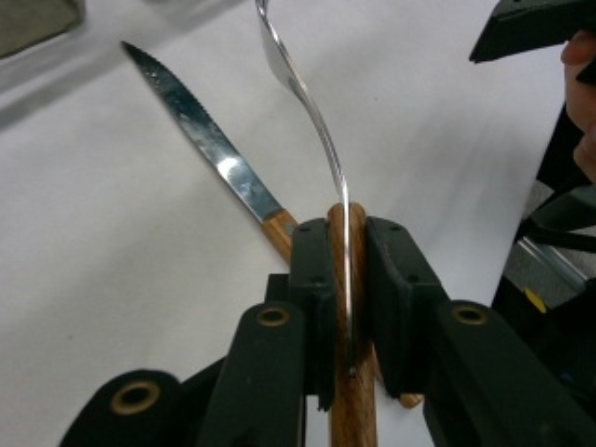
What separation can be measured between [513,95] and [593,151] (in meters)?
0.145

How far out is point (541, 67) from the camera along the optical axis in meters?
0.345

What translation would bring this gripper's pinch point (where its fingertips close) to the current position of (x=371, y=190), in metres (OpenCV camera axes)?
(0.026, -0.025, 0.101)

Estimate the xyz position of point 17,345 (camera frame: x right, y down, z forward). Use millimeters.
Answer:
(-90, 39, 132)

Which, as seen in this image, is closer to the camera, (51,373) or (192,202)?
(51,373)

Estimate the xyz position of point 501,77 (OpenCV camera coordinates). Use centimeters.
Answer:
(16.2, -11.6, 31.3)

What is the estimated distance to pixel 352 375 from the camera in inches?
3.24

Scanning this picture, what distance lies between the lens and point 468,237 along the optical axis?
0.749ft

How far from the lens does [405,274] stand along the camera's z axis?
6.8cm

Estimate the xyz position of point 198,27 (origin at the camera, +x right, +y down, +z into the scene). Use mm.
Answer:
(-52, -103, 213)

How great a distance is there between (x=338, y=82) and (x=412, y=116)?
0.053 meters

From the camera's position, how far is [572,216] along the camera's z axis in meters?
0.119

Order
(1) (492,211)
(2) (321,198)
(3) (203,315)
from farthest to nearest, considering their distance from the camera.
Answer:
(1) (492,211)
(2) (321,198)
(3) (203,315)

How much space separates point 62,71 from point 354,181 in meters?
0.142

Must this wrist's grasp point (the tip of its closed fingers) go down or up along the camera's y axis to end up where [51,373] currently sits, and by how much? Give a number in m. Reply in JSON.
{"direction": "down", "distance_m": 0.041}

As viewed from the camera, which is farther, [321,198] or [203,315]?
[321,198]

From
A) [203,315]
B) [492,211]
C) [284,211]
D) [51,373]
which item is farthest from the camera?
[492,211]

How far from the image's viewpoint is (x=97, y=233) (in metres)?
0.154

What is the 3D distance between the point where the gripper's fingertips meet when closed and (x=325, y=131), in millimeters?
46

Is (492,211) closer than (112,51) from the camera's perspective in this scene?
No

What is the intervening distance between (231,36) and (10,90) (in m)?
0.108

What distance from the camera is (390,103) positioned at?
0.248 m

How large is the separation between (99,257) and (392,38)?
0.234m

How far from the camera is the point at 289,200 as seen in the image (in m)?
0.192

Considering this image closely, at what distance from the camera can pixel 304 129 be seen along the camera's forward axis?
213 mm

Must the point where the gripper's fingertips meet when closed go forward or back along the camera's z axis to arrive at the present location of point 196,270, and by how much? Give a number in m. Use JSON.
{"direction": "forward", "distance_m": 0.049}

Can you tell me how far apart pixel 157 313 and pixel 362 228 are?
0.094 meters
